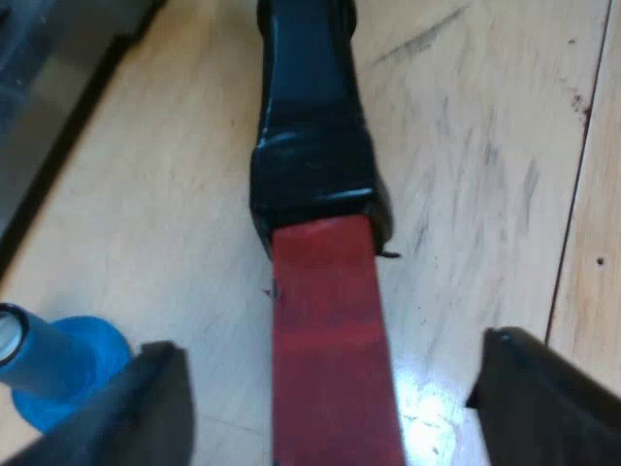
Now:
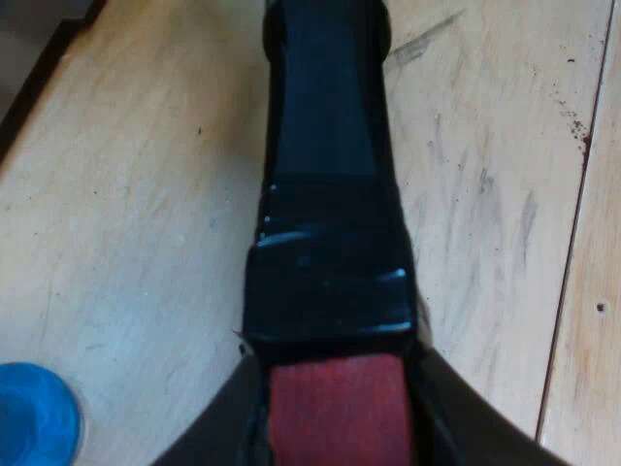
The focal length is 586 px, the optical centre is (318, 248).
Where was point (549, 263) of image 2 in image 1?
[550, 224]
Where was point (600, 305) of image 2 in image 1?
[600, 259]
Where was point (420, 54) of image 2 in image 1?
[429, 45]
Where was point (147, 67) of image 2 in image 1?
[188, 71]
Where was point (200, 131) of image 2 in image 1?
[233, 122]
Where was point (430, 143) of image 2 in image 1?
[438, 121]
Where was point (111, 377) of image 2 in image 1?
[158, 329]
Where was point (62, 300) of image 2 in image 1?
[117, 266]
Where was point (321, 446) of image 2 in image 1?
moved
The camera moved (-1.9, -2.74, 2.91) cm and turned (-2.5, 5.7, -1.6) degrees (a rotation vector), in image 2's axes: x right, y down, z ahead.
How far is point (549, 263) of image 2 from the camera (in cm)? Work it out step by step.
Match in image 1: (550, 224)
Lens distortion: small
With the camera's turn undone = (550, 224) rotated by (2.5, -5.7, 1.6) degrees = (486, 205)
Disparity in x = 486 − 549 = -63 px
Pixels from centre = 486 − 318 = 168 px
Depth = (focal length × move right − pixels from centre × move ahead) / disparity = (586 × (-1.9) − 168 × 2.91) / (-63) = (-1113.4 − 488.88) / (-63) = -1602.28 / (-63) = 25.4 cm
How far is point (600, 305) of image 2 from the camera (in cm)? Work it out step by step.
Match in image 1: (600, 259)
Lens distortion: small
With the camera's turn undone = (600, 259) rotated by (2.5, -5.7, 1.6) degrees = (531, 240)
Disparity in x = 531 − 600 = -69 px
Pixels from centre = 531 − 318 = 213 px
Depth = (focal length × move right − pixels from centre × move ahead) / disparity = (586 × (-1.9) − 213 × 2.91) / (-69) = (-1113.4 − 619.83) / (-69) = -1733.23 / (-69) = 25.1 cm
